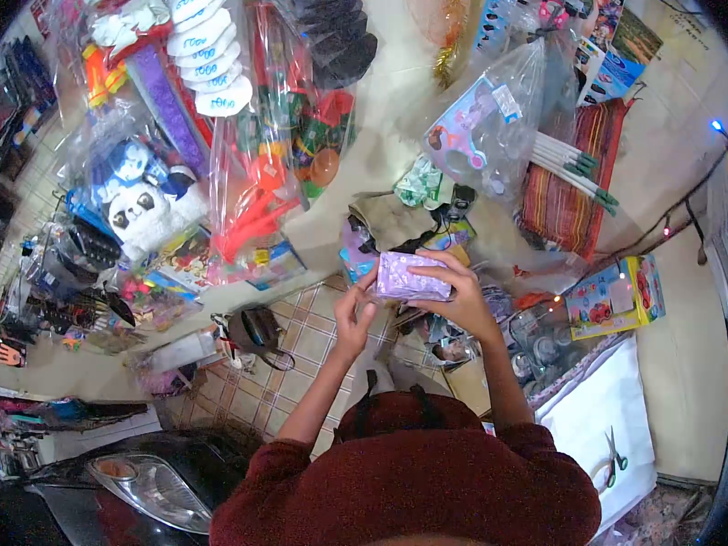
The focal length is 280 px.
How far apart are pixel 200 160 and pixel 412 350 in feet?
4.20

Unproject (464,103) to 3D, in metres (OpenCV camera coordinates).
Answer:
(0.181, -0.302, 0.409)

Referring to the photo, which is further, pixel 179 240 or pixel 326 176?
pixel 179 240

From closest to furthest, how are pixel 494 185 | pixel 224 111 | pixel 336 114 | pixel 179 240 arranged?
1. pixel 224 111
2. pixel 336 114
3. pixel 494 185
4. pixel 179 240

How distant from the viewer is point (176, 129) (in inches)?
12.96

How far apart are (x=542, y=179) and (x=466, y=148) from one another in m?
0.16

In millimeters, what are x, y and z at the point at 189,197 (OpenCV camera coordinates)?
(-301, -129, 401)

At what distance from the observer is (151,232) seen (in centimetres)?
38.9

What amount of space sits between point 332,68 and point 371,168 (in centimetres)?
50.1

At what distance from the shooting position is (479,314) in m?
0.35

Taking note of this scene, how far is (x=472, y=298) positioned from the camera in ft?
1.14

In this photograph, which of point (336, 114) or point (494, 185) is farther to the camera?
point (494, 185)

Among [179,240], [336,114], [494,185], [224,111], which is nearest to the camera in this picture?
[224,111]

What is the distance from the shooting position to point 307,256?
1.28 m

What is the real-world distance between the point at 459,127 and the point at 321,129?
250mm

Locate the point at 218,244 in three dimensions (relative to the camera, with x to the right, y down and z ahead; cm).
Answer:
(-26.6, -5.2, 46.2)

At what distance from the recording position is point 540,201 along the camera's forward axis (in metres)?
0.43

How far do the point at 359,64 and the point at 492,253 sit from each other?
2.449 ft

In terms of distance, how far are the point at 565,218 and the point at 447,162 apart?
0.858 feet

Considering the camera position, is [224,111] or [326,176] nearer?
[224,111]

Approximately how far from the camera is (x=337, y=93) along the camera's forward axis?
38.5cm

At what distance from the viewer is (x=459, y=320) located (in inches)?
14.28

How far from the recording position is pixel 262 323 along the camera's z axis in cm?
135.7
